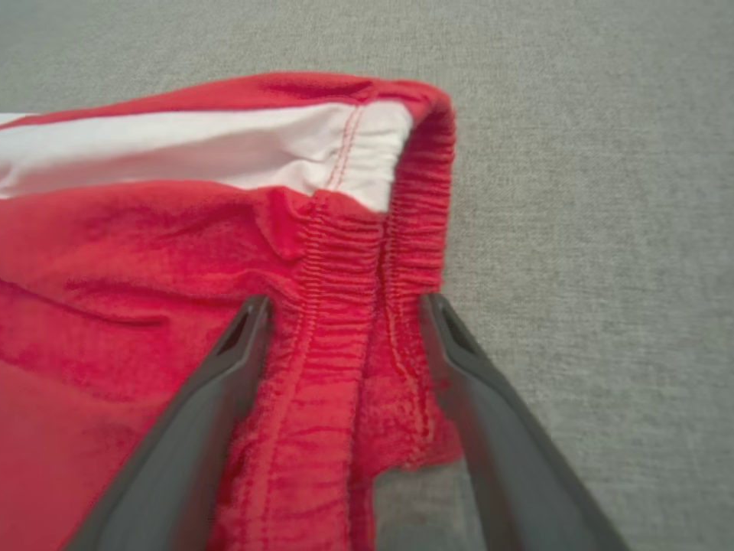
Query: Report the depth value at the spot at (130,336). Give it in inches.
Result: 4.2 inches
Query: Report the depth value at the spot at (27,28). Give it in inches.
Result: 9.2 inches
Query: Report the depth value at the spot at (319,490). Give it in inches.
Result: 3.1 inches
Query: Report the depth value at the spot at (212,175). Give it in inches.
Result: 4.3 inches
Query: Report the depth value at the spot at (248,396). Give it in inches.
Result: 3.3 inches
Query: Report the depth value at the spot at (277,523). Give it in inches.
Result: 3.0 inches
